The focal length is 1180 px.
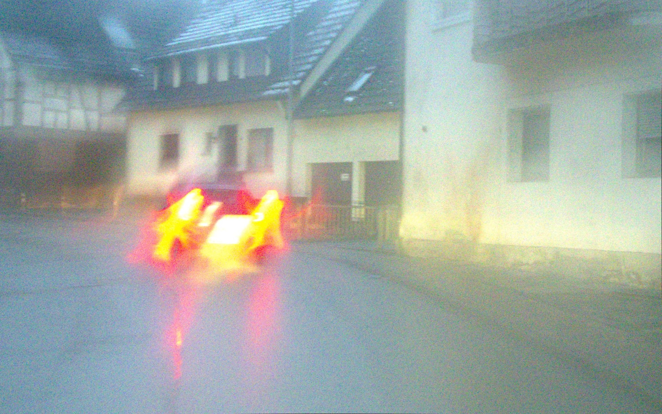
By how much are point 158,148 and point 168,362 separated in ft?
109

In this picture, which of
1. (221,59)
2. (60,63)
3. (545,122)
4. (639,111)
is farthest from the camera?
(60,63)

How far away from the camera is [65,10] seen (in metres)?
46.1

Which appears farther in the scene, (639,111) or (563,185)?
(563,185)

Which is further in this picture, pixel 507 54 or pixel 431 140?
pixel 431 140

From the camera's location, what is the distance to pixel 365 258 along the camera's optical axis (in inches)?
852

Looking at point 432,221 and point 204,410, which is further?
point 432,221

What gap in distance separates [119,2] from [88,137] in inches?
285

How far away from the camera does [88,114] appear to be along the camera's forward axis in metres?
44.5

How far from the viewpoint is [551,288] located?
55.3 feet

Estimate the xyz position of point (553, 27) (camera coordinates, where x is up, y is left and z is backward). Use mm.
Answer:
(2523, -3266, -17163)

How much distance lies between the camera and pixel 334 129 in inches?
1345

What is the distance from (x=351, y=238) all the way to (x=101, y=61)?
1907 centimetres

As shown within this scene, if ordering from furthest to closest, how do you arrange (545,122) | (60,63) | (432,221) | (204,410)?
(60,63) > (432,221) > (545,122) > (204,410)

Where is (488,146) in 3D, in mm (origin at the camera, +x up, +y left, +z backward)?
(965, -2768, -20512)

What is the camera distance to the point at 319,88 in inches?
1386

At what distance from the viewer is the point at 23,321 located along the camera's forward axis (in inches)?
493

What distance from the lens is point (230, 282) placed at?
64.6ft

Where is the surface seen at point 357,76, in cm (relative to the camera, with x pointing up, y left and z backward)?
(370, -83, -3469)

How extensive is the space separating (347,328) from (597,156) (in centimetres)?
663

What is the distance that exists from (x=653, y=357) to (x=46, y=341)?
5455 mm

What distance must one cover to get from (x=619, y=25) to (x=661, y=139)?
6.20ft

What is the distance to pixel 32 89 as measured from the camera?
4292 centimetres
